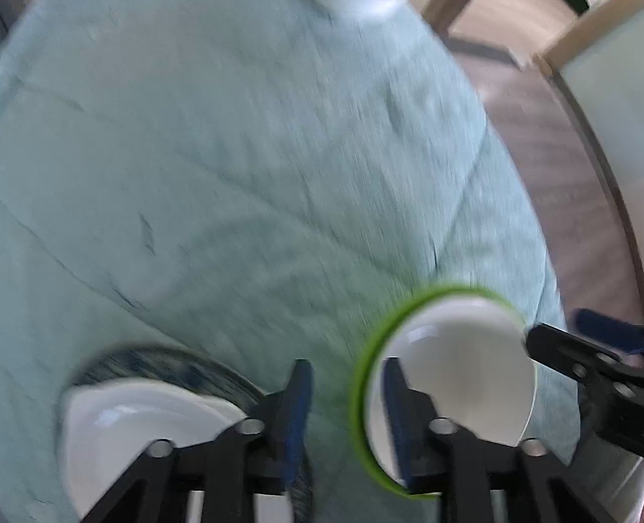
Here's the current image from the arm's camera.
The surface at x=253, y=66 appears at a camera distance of 211 mm.
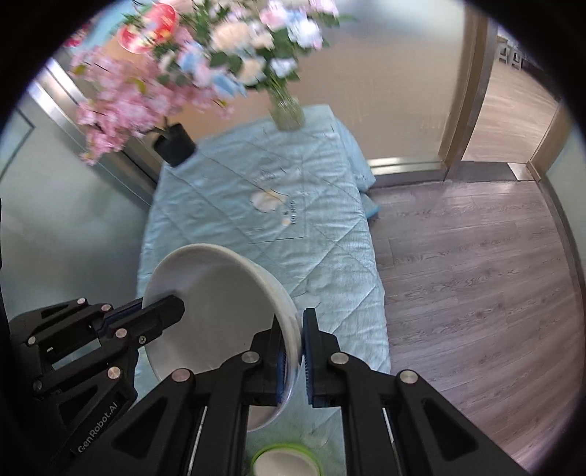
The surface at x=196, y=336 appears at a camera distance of 147 mm.
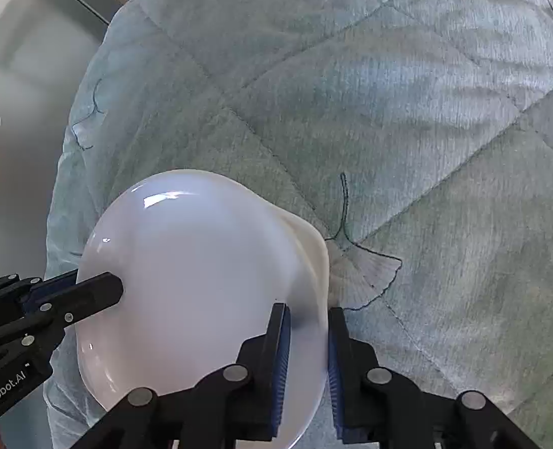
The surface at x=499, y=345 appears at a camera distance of 97 mm.
